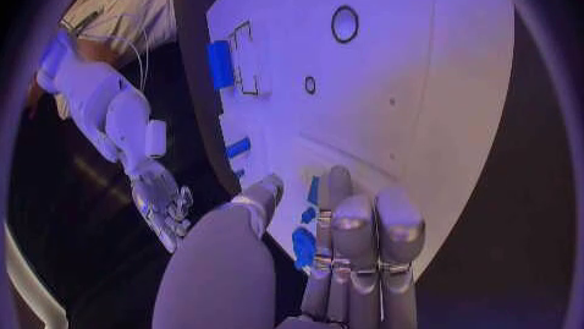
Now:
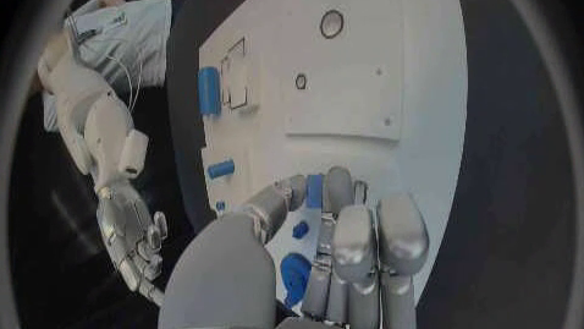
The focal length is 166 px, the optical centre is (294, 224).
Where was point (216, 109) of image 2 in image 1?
[231, 83]
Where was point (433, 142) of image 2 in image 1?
[434, 190]
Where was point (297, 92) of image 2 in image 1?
[307, 95]
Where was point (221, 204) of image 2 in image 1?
[241, 172]
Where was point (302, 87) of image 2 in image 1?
[311, 91]
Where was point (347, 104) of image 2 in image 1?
[355, 125]
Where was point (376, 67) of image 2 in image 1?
[390, 96]
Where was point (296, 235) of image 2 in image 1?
[304, 220]
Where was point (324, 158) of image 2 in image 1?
[331, 166]
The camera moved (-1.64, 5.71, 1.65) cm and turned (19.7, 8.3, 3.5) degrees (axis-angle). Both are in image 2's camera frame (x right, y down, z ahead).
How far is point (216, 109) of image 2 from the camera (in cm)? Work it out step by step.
Match in image 1: (231, 83)
Lens distortion: too large to triangulate
Depth ≈ 21.2 cm
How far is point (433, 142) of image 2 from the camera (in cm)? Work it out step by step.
Match in image 1: (434, 190)
Lens distortion: too large to triangulate
Depth ≈ 8.9 cm
